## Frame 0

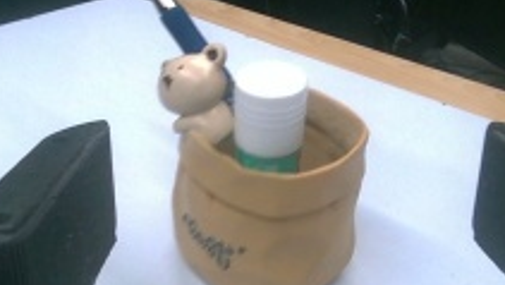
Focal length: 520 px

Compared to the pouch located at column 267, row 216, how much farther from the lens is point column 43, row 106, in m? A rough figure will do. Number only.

0.19

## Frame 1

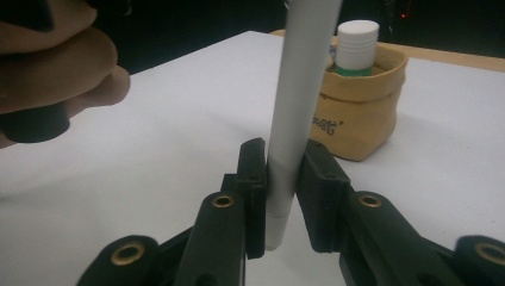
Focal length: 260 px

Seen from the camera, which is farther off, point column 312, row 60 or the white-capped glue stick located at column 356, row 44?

white-capped glue stick located at column 356, row 44

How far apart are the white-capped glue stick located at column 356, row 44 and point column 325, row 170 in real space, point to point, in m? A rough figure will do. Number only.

0.13

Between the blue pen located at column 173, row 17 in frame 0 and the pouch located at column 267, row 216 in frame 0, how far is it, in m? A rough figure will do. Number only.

0.09

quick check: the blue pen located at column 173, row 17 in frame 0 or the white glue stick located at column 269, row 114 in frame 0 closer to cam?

white glue stick

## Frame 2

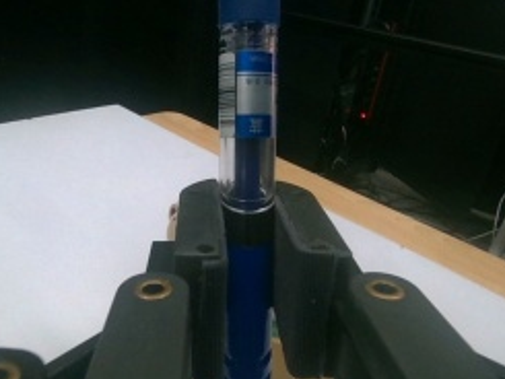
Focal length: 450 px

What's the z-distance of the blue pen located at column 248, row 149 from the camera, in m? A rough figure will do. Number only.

0.09

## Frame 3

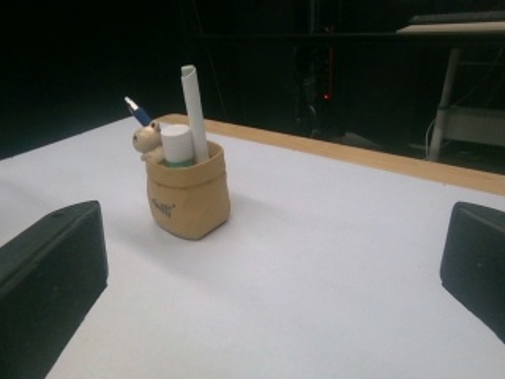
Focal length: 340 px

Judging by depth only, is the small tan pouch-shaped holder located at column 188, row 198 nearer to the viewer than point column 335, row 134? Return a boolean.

true

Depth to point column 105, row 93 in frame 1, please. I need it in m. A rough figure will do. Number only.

0.12

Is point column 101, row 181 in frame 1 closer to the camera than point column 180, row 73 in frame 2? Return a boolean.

true

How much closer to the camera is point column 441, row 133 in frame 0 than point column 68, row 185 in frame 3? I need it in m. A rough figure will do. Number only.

0.09

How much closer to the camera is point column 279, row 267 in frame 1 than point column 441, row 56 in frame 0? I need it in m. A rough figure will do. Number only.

1.85

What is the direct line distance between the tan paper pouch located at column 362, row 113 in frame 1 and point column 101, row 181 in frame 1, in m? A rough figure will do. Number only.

0.24

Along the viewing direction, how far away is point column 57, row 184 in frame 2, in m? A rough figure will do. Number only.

0.38

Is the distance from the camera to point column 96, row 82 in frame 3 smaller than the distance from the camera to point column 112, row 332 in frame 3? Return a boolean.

false

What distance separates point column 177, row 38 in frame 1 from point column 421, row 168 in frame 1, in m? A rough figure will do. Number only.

1.06

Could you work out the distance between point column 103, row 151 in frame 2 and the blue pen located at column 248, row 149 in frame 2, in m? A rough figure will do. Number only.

0.39

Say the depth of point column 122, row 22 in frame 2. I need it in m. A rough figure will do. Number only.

1.19

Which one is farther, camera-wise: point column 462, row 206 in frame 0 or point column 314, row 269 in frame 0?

point column 462, row 206 in frame 0

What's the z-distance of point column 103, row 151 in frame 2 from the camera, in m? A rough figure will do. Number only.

0.45

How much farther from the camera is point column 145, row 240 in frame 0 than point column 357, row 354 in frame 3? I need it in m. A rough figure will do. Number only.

0.05

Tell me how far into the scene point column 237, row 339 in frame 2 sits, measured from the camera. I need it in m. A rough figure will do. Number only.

0.09

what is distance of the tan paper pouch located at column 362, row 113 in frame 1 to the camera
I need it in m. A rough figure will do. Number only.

0.19

